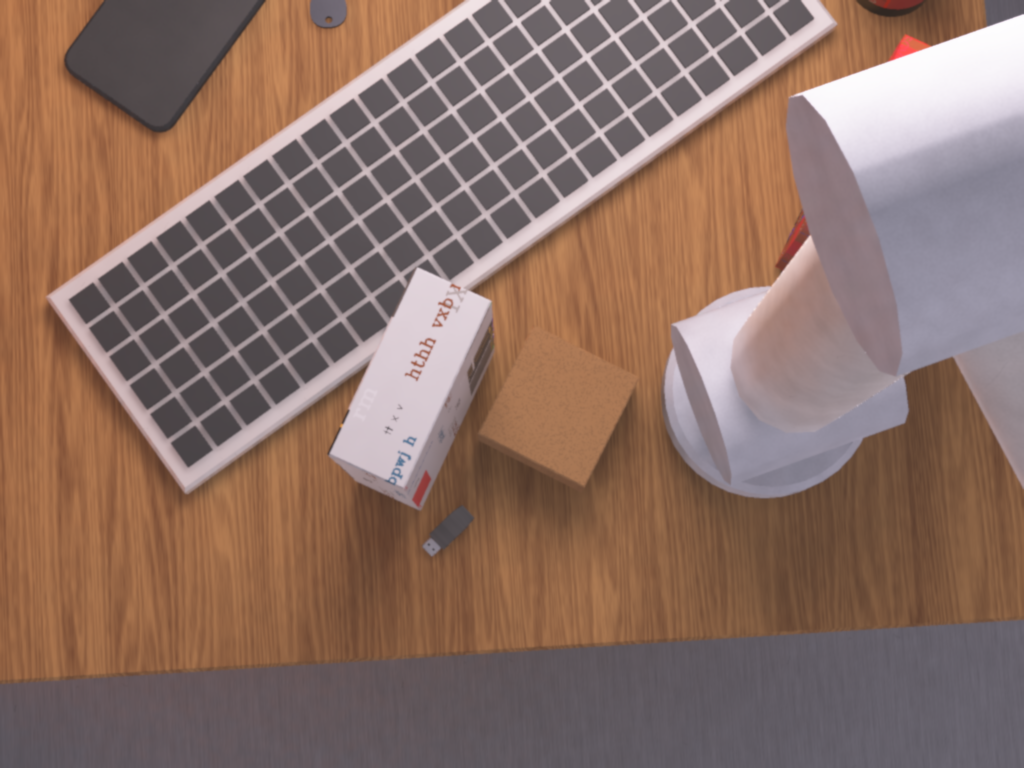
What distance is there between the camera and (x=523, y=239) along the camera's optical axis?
1.124m

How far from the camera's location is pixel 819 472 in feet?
3.573

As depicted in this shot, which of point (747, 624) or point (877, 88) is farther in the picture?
point (747, 624)

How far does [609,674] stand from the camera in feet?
6.590

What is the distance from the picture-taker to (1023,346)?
59.1cm

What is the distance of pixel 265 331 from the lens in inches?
44.04

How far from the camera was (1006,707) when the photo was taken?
6.578 feet

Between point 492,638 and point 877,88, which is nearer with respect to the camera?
point 877,88

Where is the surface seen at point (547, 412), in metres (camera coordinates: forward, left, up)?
(1.084, -0.018, -0.015)

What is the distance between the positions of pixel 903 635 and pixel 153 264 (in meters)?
1.102

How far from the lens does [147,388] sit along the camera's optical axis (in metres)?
1.112

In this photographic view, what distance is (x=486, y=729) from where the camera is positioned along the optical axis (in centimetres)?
200.3

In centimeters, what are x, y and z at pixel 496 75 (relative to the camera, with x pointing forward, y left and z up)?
(113.3, 0.8, 16.7)

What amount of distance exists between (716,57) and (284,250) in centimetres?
25.6

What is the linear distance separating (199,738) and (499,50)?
41.46 inches

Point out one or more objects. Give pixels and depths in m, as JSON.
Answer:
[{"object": "keyboard", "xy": [400, 197], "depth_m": 1.124}, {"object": "box", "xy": [416, 389], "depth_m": 0.950}]

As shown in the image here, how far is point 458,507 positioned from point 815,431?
215 mm
